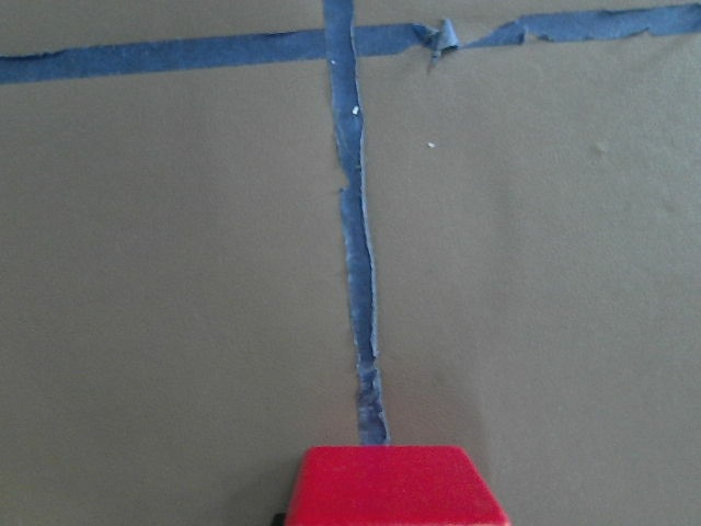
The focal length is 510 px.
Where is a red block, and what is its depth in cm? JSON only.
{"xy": [368, 484], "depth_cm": 12.9}
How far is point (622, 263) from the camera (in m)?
0.164
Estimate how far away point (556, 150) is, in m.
0.166
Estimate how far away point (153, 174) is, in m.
0.162
